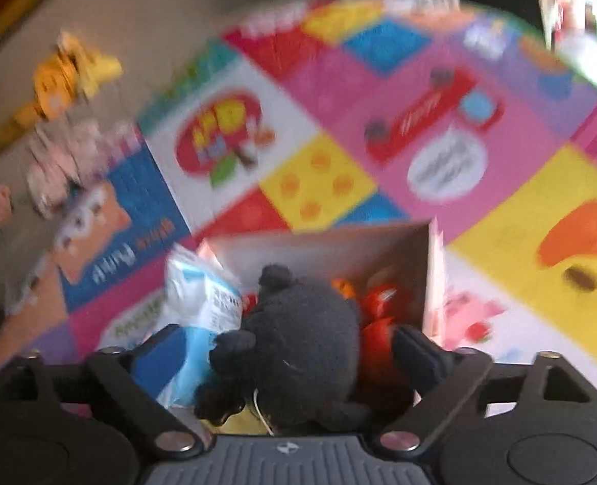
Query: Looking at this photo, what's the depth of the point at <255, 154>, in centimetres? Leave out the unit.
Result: 44.3
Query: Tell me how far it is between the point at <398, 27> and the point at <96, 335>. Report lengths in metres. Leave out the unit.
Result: 0.540
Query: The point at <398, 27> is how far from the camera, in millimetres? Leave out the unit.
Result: 435
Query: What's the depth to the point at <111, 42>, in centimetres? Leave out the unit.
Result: 123.5
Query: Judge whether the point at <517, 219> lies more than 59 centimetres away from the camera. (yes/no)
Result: no
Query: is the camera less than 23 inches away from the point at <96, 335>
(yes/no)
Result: yes
